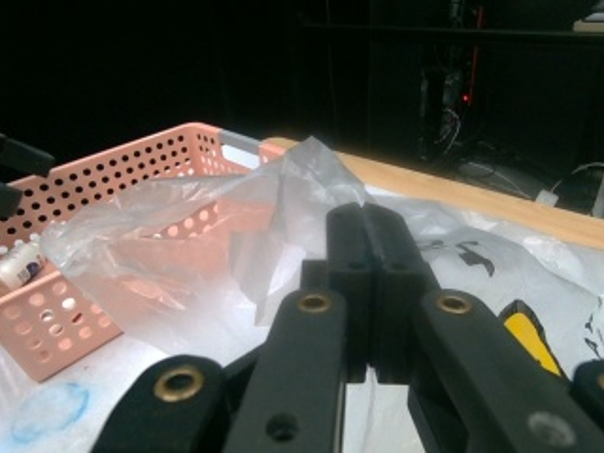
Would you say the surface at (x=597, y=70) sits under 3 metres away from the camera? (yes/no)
yes
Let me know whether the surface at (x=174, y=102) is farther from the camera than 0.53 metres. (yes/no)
yes
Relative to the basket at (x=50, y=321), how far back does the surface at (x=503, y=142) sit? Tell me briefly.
by 1.59 metres
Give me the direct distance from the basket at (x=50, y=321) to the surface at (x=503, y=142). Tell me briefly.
I'd say 2.01 metres.
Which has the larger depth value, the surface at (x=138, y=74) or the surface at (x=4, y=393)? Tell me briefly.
I'd go with the surface at (x=138, y=74).
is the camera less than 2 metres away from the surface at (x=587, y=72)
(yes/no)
yes
